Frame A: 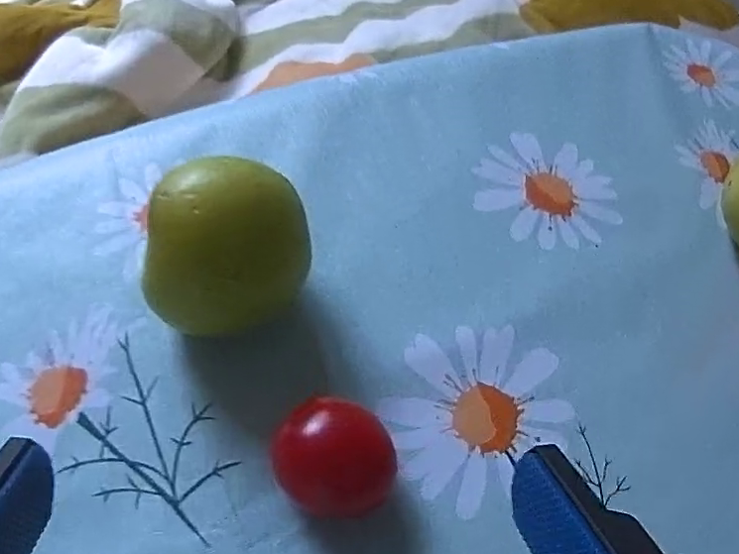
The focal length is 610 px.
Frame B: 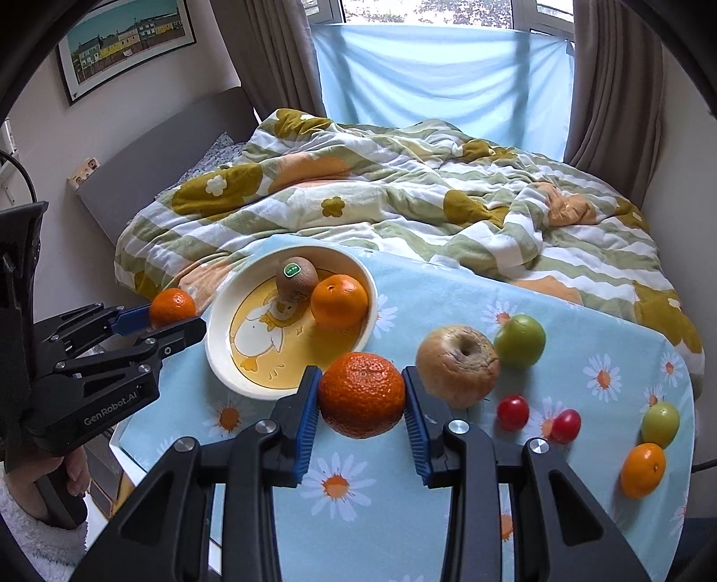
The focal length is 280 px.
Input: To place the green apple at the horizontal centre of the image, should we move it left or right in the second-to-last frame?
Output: right
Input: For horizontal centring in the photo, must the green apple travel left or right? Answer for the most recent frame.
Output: left
